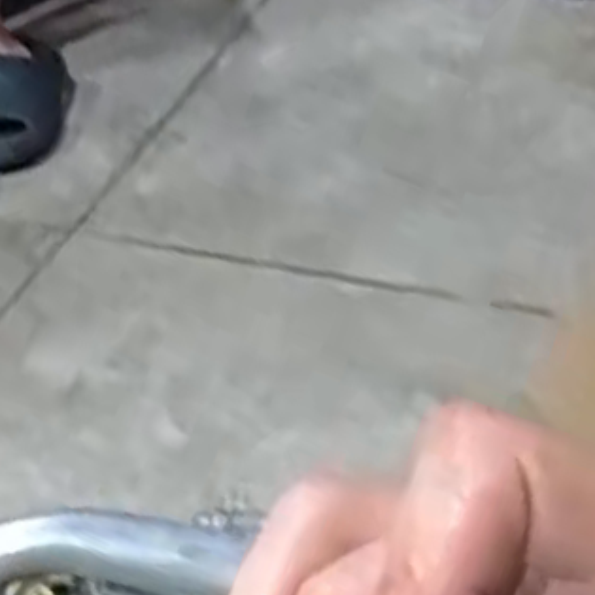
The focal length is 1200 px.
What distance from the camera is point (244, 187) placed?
1.372m

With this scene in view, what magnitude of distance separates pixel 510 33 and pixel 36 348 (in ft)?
2.597

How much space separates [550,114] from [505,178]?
122mm

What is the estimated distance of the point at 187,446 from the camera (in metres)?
1.087

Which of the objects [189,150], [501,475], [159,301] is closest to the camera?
[501,475]

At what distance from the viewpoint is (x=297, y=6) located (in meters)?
1.773

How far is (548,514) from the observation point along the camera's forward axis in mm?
159

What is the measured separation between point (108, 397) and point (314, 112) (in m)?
0.508

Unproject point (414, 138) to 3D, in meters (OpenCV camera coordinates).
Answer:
(0.139, -0.187, 1.418)

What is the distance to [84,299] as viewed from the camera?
1260mm

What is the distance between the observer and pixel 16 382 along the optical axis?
117.8 cm

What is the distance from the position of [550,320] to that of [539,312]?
0.020 meters

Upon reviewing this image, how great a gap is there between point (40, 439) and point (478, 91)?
72.8cm

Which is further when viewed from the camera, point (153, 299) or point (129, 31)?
point (129, 31)

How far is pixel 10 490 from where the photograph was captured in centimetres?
105.8

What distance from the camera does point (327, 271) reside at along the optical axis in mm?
1250

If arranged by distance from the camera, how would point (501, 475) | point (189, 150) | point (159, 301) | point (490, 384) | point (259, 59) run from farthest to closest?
1. point (259, 59)
2. point (189, 150)
3. point (159, 301)
4. point (490, 384)
5. point (501, 475)

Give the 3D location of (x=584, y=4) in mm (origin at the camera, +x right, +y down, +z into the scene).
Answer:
(402, -410, 1664)

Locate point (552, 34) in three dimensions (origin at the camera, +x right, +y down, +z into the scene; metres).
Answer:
(0.344, -0.354, 1.607)

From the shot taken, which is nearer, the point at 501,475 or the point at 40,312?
the point at 501,475

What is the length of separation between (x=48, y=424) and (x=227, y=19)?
2.718 feet

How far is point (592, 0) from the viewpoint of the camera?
1676 millimetres

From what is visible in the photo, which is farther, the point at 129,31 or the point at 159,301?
the point at 129,31
